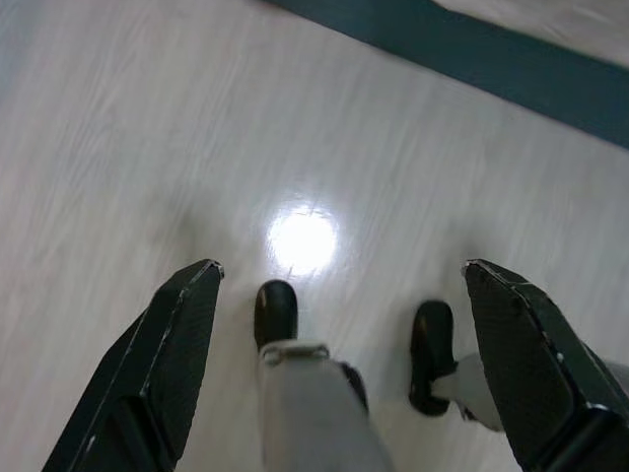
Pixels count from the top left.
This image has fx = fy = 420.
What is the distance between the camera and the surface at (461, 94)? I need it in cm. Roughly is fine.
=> It's about 70cm away.
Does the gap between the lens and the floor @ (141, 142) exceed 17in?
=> yes
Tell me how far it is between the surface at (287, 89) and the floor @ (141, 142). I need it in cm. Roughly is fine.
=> It's about 25cm.
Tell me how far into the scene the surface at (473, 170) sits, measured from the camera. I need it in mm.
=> Its depth is about 703mm.
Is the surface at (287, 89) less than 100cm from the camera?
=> yes
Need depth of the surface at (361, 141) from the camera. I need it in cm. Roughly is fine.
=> That's 68cm.
